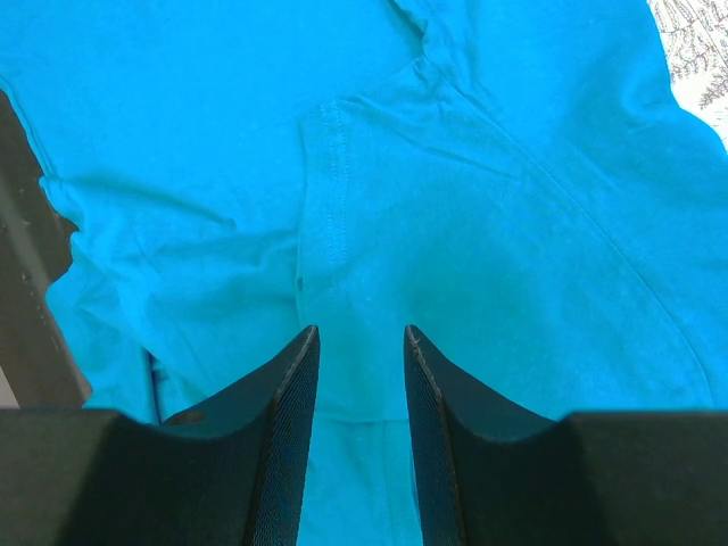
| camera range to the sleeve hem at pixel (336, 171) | 22.7 centimetres |
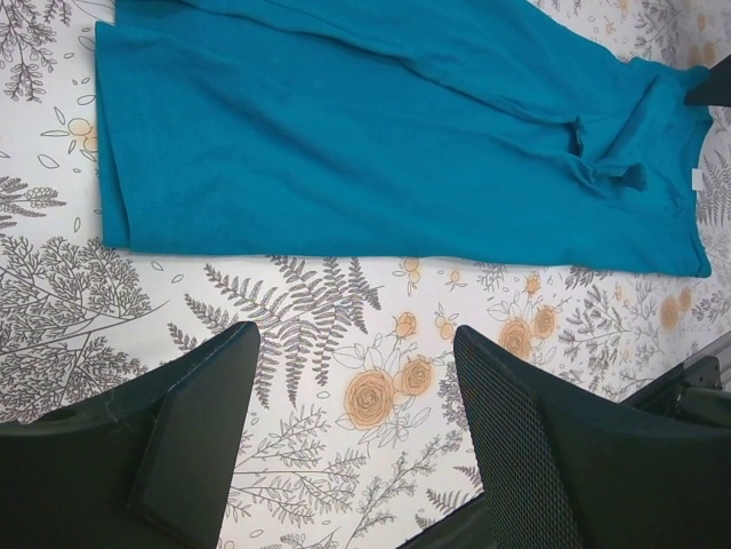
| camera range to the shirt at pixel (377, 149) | 30.2 centimetres |
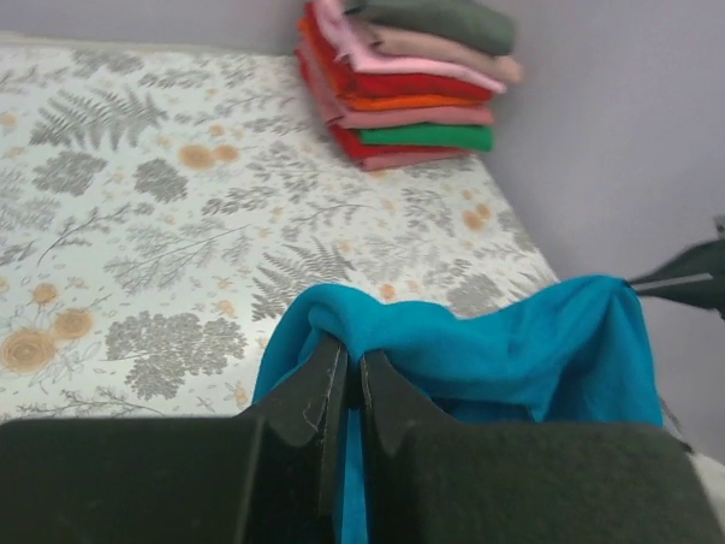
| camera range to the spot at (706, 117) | 62.4 centimetres |
